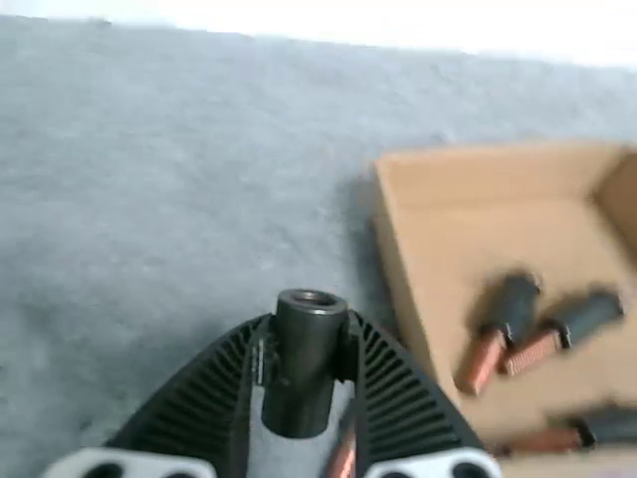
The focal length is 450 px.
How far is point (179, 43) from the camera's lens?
0.391 m

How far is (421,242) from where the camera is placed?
24.8cm

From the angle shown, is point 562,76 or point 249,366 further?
point 562,76

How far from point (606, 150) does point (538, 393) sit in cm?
14.3

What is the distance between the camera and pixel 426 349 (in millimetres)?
168

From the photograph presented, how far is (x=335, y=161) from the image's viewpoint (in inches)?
11.59

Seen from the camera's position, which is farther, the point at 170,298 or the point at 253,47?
the point at 253,47

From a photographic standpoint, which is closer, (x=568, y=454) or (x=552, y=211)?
(x=568, y=454)

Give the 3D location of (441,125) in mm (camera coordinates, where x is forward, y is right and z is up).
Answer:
(328, 82, 83)

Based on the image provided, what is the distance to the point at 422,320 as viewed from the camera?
171mm

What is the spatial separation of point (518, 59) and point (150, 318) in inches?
14.60

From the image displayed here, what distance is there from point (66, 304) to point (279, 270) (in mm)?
101

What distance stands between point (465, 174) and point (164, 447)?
21.6cm

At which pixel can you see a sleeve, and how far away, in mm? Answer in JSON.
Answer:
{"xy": [300, 389], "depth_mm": 114}

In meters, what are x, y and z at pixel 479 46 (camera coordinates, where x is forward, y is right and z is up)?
(0.402, 0.134, 0.172)

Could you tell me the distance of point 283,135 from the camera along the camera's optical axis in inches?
12.21

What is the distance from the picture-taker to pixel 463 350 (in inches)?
8.14

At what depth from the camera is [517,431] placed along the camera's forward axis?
0.184m
